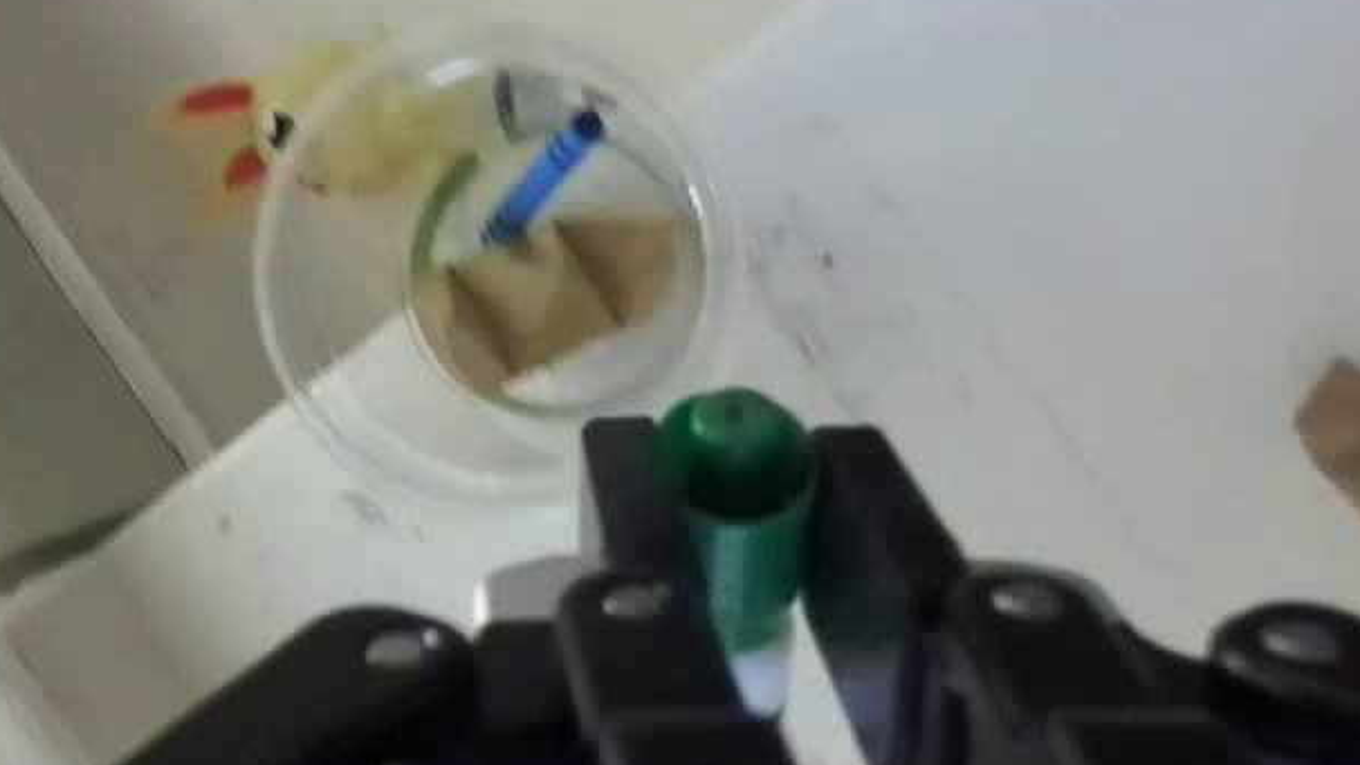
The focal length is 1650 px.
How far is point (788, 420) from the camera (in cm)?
16.6
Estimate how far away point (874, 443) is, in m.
0.16
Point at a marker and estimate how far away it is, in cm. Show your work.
Position in the image: (582, 133)
Edge pixels: (487, 246), (596, 112)
Size in pixels = sqrt((596 - 487)^2 + (246 - 112)^2) = 173 px
Real size: about 4.2 cm
Distance from the camera = focal length * real size / size in pixels = 1650 * 4.2 / 173 = 40.1 cm
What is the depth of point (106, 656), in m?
0.45
